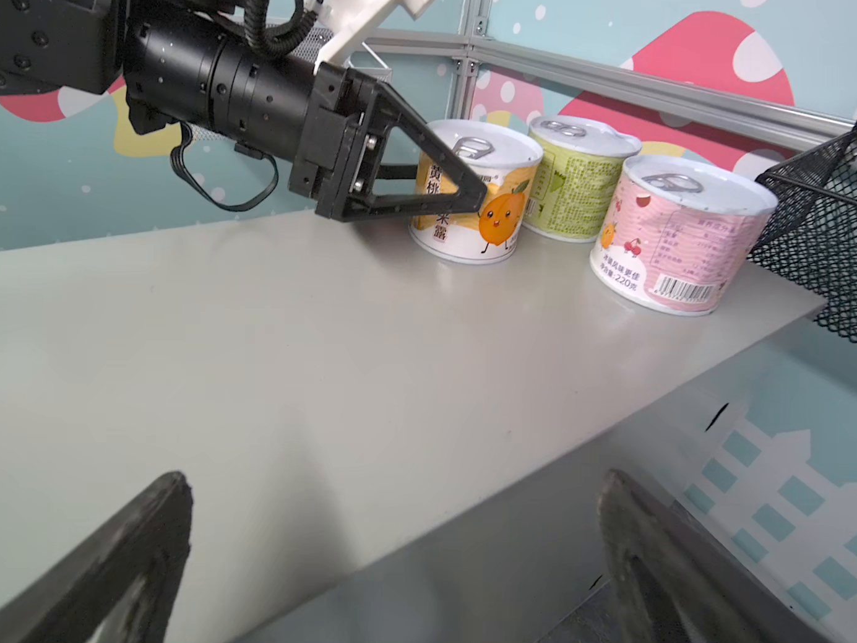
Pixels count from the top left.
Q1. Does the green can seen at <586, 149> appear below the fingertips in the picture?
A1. No.

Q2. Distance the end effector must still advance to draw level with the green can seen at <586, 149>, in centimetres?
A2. Measured along the approach axis, the fingertips are short of the green can seen at <586, 149> by 20.3 cm.

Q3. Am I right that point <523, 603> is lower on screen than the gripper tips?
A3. Yes.

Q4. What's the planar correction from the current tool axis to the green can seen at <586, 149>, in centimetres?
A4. Aligning the claw with the green can seen at <586, 149> in the gripper frame takes 12.6 cm right and 2.9 cm up.

